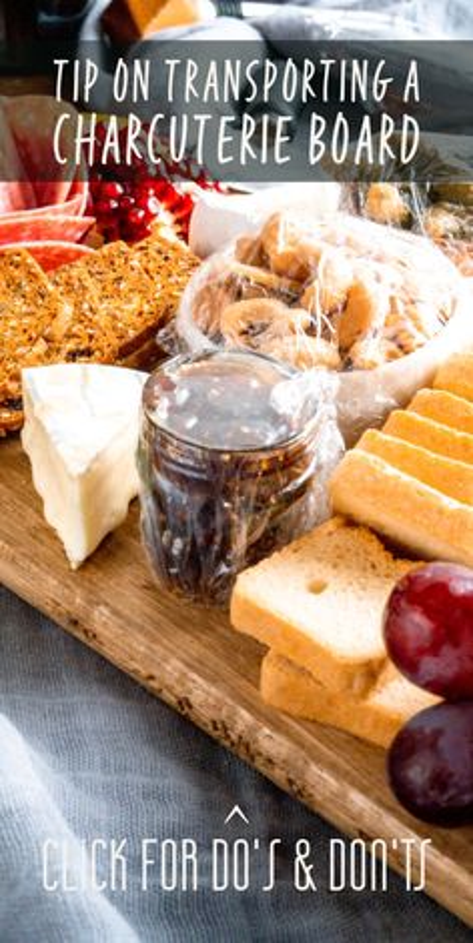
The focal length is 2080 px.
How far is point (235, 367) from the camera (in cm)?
65.5
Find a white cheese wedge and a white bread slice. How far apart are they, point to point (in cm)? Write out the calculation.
White cheese wedge: pixel (83, 449), depth ~ 66.8 cm
White bread slice: pixel (323, 603), depth ~ 62.3 cm
Gap across the image ~ 8.9 cm
Depth gap = 66.8 - 62.3 = 4.5 cm
Total distance = sqrt(gap across the image**2 + depth gap**2) = sqrt(8.9**2 + 4.5**2) = 10.0 cm
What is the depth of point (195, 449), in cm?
62.9
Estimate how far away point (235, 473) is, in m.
0.631
